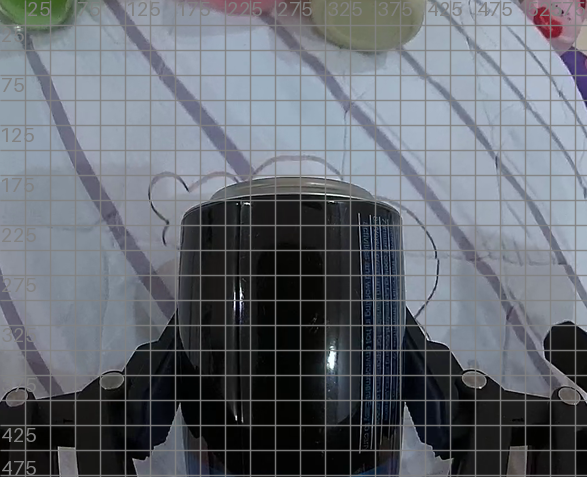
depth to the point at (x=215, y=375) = 7.5 cm
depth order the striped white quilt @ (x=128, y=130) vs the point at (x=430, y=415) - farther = the striped white quilt @ (x=128, y=130)
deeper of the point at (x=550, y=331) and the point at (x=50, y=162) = the point at (x=50, y=162)
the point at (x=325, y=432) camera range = 6.9 cm
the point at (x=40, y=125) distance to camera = 13.7 cm
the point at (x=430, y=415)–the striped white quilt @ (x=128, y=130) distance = 16.2 cm
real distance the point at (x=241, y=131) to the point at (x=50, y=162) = 9.5 cm
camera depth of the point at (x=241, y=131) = 15.5 cm
